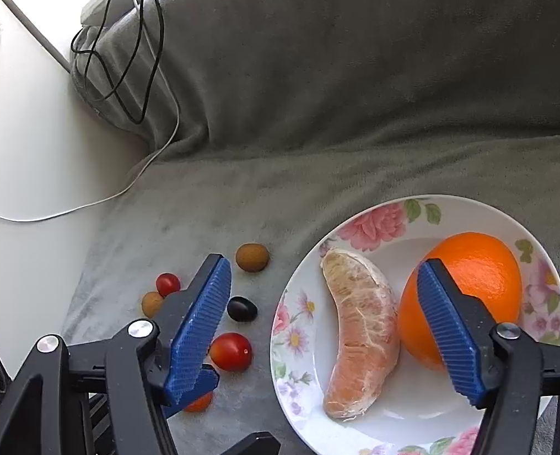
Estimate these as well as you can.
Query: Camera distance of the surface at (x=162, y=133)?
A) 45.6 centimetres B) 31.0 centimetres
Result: A
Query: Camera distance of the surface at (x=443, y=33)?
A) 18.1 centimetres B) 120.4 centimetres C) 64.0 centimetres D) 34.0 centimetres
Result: A
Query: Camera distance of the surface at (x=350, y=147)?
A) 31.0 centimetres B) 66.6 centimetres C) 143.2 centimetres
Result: A
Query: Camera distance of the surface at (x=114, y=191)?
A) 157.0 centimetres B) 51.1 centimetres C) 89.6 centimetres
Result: B
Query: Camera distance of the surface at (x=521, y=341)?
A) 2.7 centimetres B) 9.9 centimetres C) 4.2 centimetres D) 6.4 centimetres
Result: D
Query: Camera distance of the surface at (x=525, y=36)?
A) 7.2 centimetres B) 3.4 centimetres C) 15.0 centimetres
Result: C
